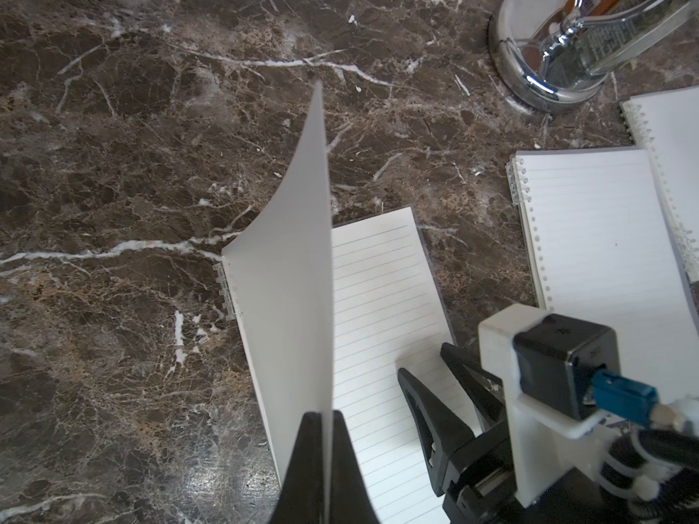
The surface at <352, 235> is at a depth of 10.7 inches.
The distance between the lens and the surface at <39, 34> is 9.0 inches.
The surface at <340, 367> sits 10.0 inches from the camera.
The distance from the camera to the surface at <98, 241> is 8.6 inches.
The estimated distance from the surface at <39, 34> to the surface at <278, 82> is 8.2 inches.
